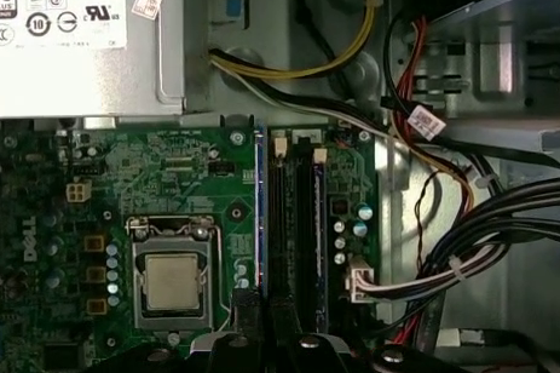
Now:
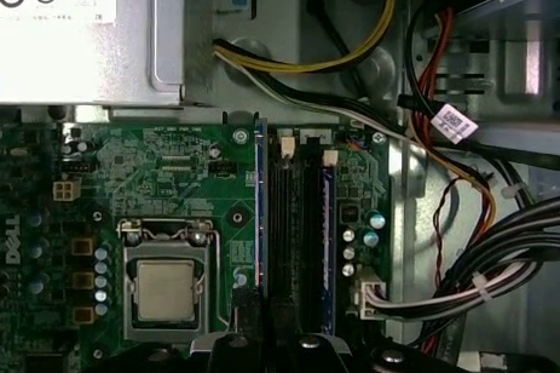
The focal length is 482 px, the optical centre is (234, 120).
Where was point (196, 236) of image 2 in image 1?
[199, 231]
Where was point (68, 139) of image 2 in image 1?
[78, 145]
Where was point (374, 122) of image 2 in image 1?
[360, 122]
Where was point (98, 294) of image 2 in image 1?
[110, 287]
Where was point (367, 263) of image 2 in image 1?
[357, 252]
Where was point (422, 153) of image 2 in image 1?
[405, 149]
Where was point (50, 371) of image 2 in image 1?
[66, 359]
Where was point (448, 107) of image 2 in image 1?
[419, 107]
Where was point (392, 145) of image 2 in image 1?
[378, 143]
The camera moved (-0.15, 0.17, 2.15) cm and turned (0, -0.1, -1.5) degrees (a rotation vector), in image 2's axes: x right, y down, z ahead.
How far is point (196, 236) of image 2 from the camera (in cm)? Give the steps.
Match in image 1: (199, 231)
Lens distortion: small
With the camera's turn undone = (199, 231) rotated by (0, 0.1, 1.5) degrees = (197, 230)
Disparity in y = 230 - 236 = -6 px, too small to triangulate
Depth by eye ≈ 25.3 cm
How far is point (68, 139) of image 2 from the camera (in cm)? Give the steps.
Match in image 1: (78, 145)
Lens distortion: small
With the camera's turn undone = (78, 145) rotated by (0, 0.1, 1.5) degrees = (78, 141)
Disparity in x = 78 - 68 = 10 px
Pixels from centre = 78 - 234 = -156 px
Depth = (focal length * move right - pixels from centre * move ahead) / disparity = (482 * (-0.15) - (-156) * 2.15) / 10 = (-72.3 - (-335.4)) / 10 = 263.1 / 10 = 26.3 cm
